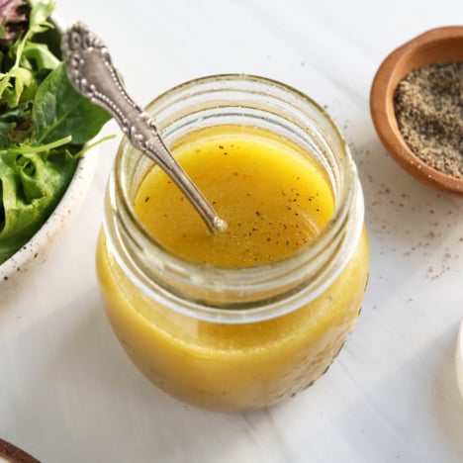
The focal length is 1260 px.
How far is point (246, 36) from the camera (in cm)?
53.0
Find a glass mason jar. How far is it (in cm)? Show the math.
Location: (233, 304)
Opposite edges: (219, 408), (254, 78)
Size in the image = √((254 − 219)² + (408 − 78)²) = 332 px
Physical size ≈ 10.1 cm
Distance from the camera = focal length × physical size / size in the image = 1260 × 10.1 / 332 = 38.3 cm
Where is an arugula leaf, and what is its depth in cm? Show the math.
Location: (64, 111)
Opposite edges: (39, 87), (92, 137)
Size in the image = √((92 − 39)² + (137 − 87)²) = 73 px
Physical size ≈ 2.6 cm
Distance from the camera = focal length × physical size / size in the image = 1260 × 2.6 / 73 = 44.9 cm
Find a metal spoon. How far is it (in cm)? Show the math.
Location: (125, 110)
Opposite edges: (63, 33), (220, 231)
Size in the image = √((220 − 63)² + (231 − 33)²) = 253 px
Physical size ≈ 7.2 cm
Distance from the camera = focal length × physical size / size in the image = 1260 × 7.2 / 253 = 35.9 cm
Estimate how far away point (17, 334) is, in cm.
45.7
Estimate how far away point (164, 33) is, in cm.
53.3
